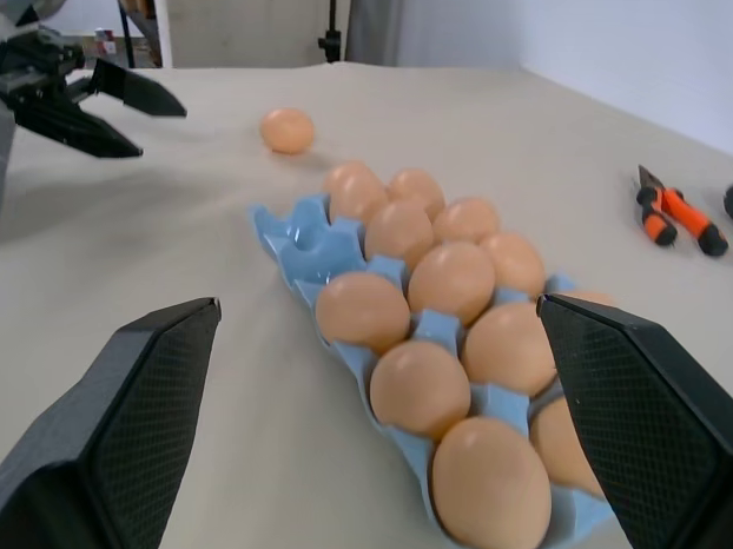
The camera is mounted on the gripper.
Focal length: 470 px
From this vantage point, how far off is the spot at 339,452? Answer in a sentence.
The z-distance from the camera to the spot at 339,452 is 20.4 cm.

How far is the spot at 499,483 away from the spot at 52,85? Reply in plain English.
Straight-line distance, the spot at 499,483 to the spot at 52,85: 35.2 cm.

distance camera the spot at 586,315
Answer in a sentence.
From the viewpoint of this photo, the spot at 586,315 is 8.6 cm away.

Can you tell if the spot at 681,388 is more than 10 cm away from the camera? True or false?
False

